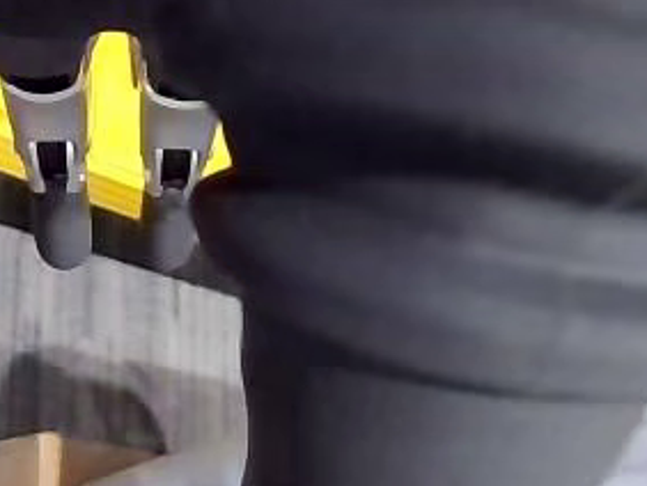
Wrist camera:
what is distance of point (x=143, y=342) to the camera Answer: Around 725 mm
Determine whether point (x=12, y=340) is positioned at a distance of less than 330 mm from the camera. Yes or no? Answer: No
How far away does point (x=556, y=17) sit from the point where this was shot? Answer: Around 55 mm
What's the depth to point (x=352, y=448)? Answer: Around 63 mm
Point (x=322, y=294) is how far from the camera? Answer: Around 60 mm
